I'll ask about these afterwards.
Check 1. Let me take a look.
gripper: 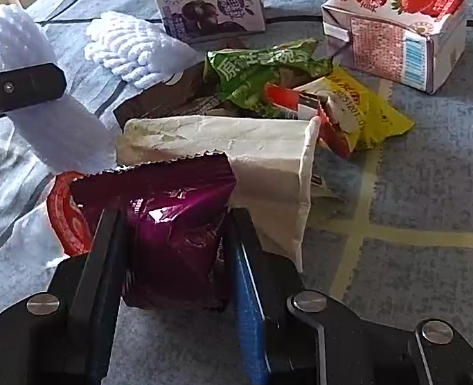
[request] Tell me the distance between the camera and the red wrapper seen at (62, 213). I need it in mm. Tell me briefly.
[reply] Somewhere near 150 mm.
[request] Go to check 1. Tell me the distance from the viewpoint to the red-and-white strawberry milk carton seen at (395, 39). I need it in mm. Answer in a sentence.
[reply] I'd estimate 198 mm.
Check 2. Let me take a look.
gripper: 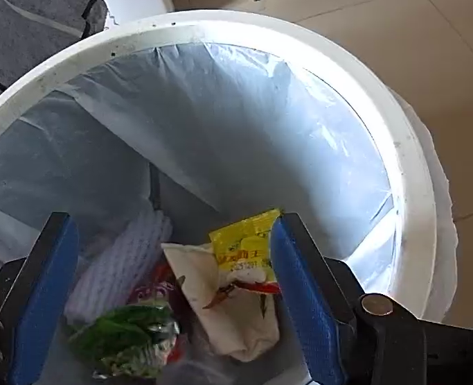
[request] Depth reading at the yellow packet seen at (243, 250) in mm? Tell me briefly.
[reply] 249 mm.
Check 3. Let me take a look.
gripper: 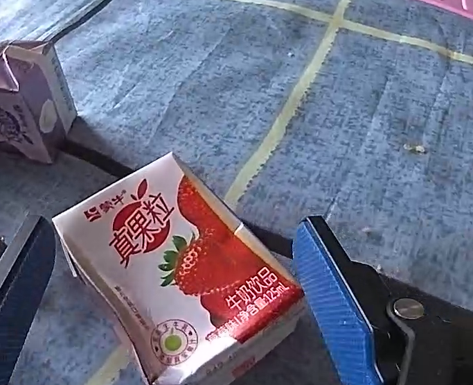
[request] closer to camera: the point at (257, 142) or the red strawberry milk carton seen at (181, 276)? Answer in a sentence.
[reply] That would be the red strawberry milk carton seen at (181, 276).
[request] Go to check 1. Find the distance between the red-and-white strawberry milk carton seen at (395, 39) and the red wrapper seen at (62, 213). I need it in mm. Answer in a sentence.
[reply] My estimate is 176 mm.
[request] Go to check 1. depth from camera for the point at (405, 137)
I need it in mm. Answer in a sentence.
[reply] I'd estimate 191 mm.
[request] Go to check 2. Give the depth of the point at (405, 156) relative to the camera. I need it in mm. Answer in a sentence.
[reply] I'd estimate 147 mm.
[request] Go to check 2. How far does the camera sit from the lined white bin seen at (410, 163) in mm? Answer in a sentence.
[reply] It's roughly 145 mm from the lens.
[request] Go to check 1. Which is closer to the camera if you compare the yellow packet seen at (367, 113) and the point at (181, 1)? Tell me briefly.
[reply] Closer: the yellow packet seen at (367, 113)
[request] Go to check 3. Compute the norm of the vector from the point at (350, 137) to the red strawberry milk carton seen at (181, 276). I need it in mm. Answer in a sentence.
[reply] They're about 113 mm apart.
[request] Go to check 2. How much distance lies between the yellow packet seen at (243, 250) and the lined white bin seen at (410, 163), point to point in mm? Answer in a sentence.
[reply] It's about 126 mm.
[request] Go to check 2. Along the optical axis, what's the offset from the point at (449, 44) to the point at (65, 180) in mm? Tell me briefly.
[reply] Around -572 mm, I think.
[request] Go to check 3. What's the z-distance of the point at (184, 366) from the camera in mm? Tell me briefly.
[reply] Looks like 107 mm.
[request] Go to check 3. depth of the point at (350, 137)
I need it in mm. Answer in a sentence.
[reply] The camera is 198 mm from the point at (350, 137).
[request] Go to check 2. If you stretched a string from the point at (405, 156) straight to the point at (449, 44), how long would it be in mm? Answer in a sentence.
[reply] That's roughly 868 mm.
